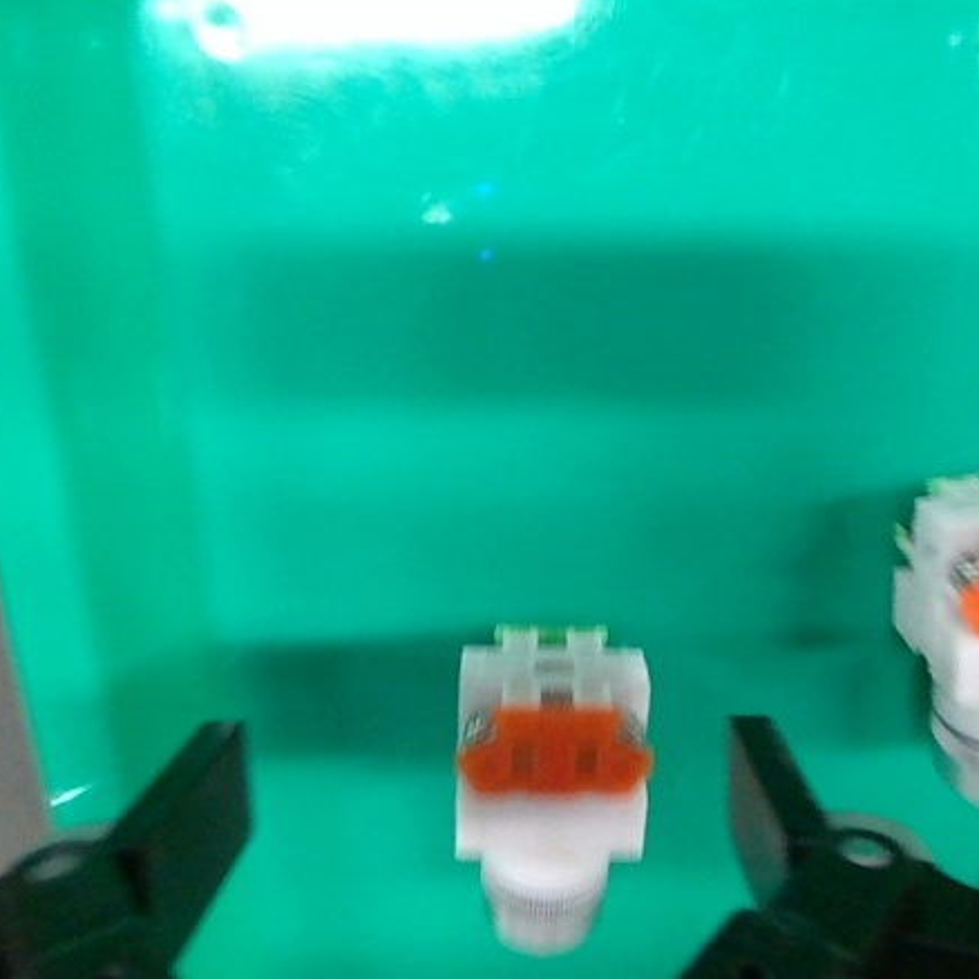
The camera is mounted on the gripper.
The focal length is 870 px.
left/right shift for the green tray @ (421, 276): 13mm left
camera range to the green tray: 161mm
the green tray vertical misalignment, end effector frame: 95mm up
